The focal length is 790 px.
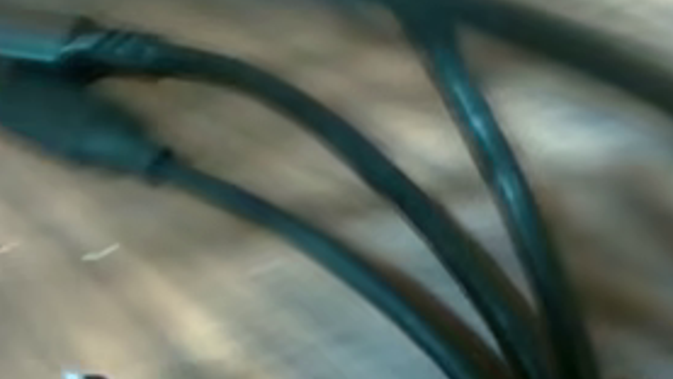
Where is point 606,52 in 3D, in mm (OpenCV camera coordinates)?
(38, -19, 108)

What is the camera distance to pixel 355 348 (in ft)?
0.365

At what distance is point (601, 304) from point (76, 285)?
0.262 feet

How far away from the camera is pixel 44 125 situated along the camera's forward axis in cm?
13.5

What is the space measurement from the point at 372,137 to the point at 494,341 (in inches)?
1.34

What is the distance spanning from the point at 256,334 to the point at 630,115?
61 millimetres

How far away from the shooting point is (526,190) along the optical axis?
0.353 ft

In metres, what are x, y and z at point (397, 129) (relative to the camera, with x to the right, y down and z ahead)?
(0.009, -0.009, 0.116)

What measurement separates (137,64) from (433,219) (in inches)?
2.28

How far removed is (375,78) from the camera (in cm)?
11.8

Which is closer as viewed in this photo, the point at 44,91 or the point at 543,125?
the point at 543,125

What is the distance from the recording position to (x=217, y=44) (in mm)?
129

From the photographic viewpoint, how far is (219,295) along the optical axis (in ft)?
0.393

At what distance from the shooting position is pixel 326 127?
0.392ft

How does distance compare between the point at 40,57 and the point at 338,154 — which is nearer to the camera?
the point at 338,154

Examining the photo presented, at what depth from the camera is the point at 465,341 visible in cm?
10.6

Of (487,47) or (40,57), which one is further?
(40,57)

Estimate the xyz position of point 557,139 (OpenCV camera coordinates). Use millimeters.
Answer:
(31, -7, 107)

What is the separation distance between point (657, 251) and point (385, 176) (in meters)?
0.039

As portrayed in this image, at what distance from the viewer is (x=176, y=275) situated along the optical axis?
12.3 cm

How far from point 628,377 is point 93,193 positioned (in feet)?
0.281
